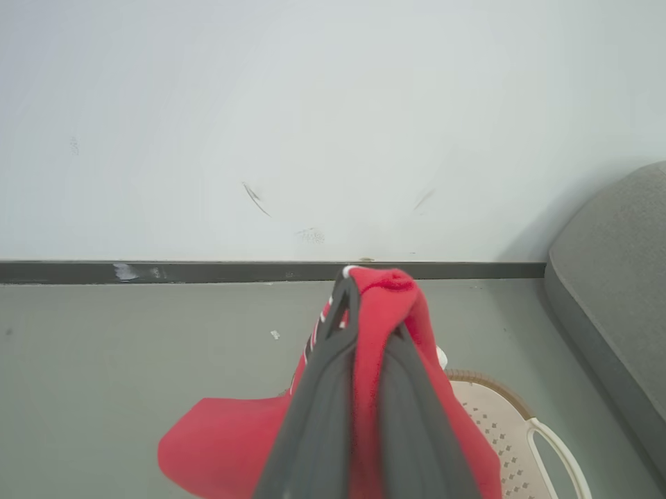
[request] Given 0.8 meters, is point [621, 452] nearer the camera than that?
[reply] yes
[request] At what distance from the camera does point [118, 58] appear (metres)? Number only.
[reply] 0.342
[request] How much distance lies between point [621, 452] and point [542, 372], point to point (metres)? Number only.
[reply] 0.147
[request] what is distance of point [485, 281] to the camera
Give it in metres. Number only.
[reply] 0.661
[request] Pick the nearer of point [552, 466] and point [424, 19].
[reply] point [424, 19]
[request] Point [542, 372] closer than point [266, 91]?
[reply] no
